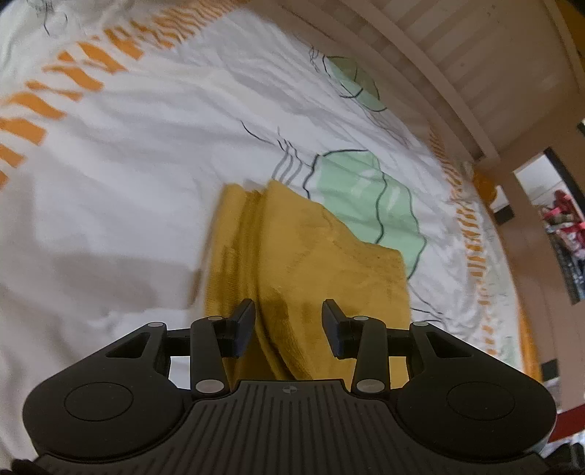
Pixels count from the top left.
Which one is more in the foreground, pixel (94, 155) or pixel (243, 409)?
Pixel (243, 409)
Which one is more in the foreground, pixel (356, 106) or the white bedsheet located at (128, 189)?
The white bedsheet located at (128, 189)
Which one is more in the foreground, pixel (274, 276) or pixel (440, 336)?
Pixel (440, 336)
